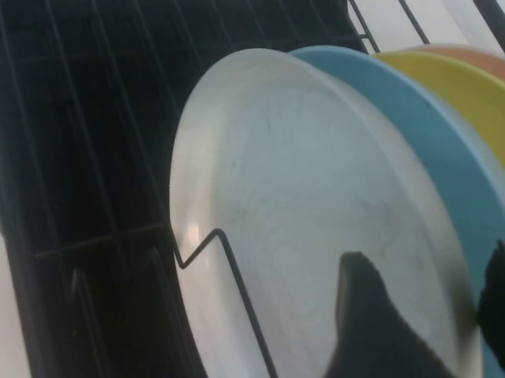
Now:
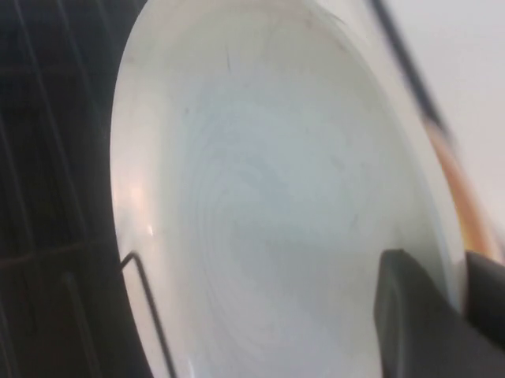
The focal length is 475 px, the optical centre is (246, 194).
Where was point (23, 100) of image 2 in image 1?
[97, 81]
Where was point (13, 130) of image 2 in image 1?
[89, 111]
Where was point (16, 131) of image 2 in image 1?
[92, 113]
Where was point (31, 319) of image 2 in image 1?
[112, 300]
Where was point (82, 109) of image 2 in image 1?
[155, 88]
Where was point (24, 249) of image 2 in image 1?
[103, 230]
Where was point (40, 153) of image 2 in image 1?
[116, 134]
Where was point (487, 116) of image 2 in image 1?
out of view
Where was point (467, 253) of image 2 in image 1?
on the gripper
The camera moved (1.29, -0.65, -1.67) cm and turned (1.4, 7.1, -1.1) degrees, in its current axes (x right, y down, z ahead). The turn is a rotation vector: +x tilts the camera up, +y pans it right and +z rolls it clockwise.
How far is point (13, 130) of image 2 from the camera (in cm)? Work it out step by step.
Match in image 1: (89, 111)
Lens distortion: small
With the camera's turn undone = (89, 111) rotated by (-1.4, -7.1, 1.1) degrees = (23, 115)
Parallax in y = 115 - 130 = -15 px
Pixels from centre = 115 - 194 = -79 px
Depth = (focal length * move down - pixels from centre * move ahead) / parallax = (475 * (-0.65) - (-79) * (-1.67)) / (-15) = (-308.75 - 131.93) / (-15) = -440.68 / (-15) = 29.4 cm
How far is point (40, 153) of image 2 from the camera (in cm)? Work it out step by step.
Match in image 1: (116, 134)
Lens distortion: small
With the camera's turn undone = (116, 134) rotated by (-1.4, -7.1, 1.1) degrees = (52, 140)
Parallax in y = 140 - 153 = -13 px
Pixels from centre = 140 - 194 = -54 px
Depth = (focal length * move down - pixels from centre * move ahead) / parallax = (475 * (-0.65) - (-54) * (-1.67)) / (-13) = (-308.75 - 90.18) / (-13) = -398.93 / (-13) = 30.7 cm
